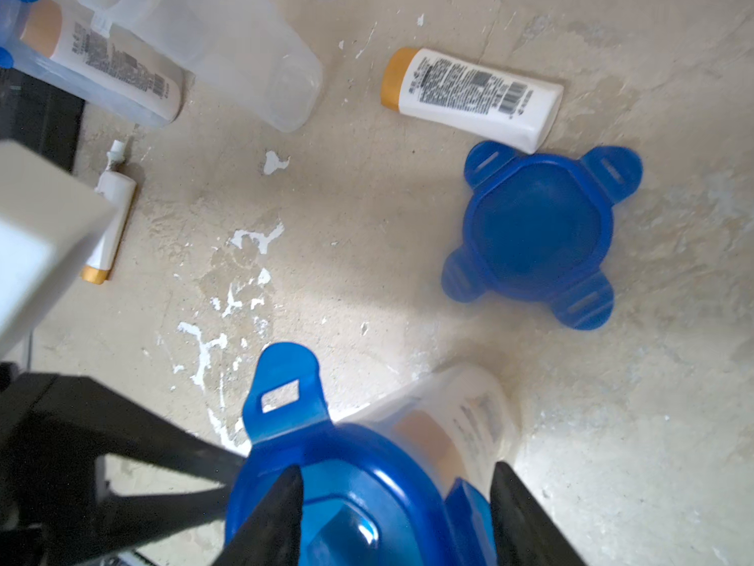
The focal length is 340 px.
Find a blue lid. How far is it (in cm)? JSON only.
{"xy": [539, 223], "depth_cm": 21.1}
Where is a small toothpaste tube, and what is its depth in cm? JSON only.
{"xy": [498, 105], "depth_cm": 20.5}
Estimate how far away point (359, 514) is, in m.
0.092
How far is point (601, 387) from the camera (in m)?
0.198
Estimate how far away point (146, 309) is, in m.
0.372
